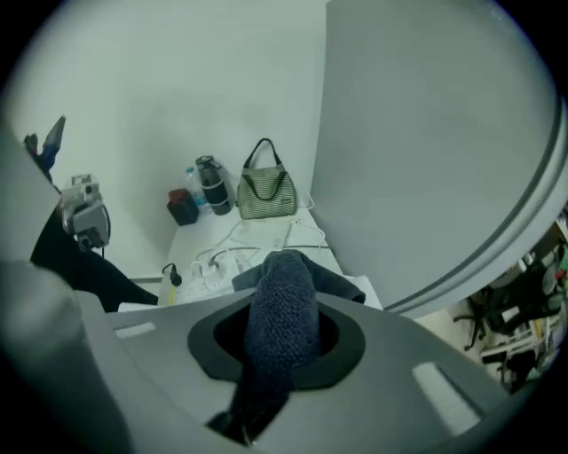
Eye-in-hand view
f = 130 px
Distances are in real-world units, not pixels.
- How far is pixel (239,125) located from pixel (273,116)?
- around 12.6 centimetres
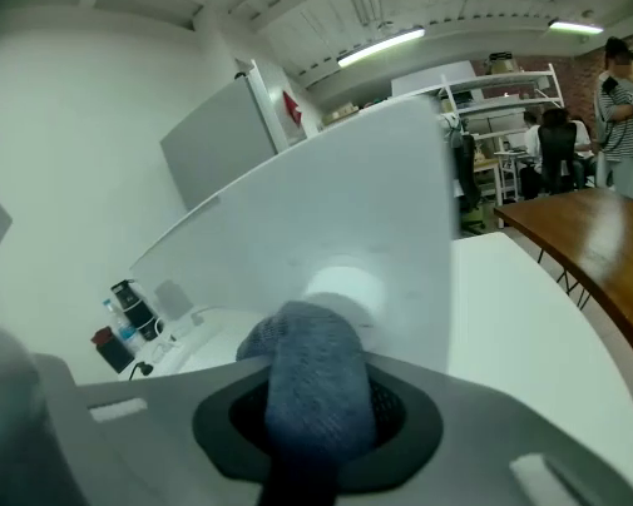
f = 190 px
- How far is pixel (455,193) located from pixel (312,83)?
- around 285.6 centimetres
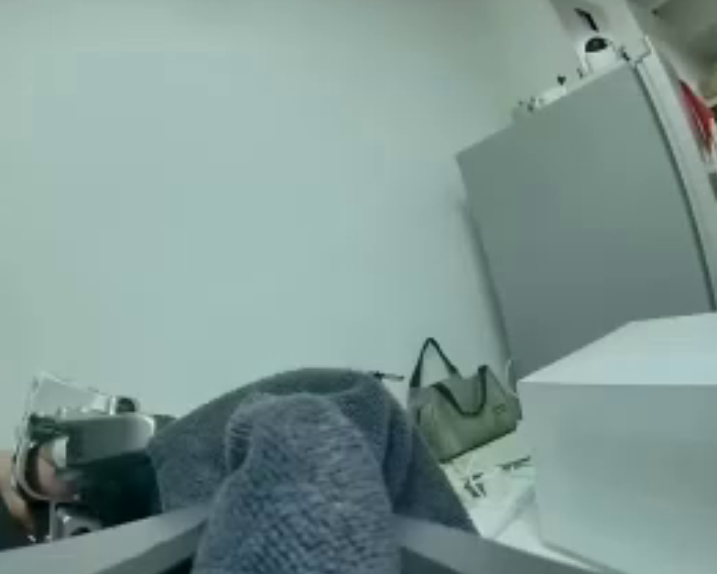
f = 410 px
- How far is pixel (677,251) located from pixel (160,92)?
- around 118.3 centimetres
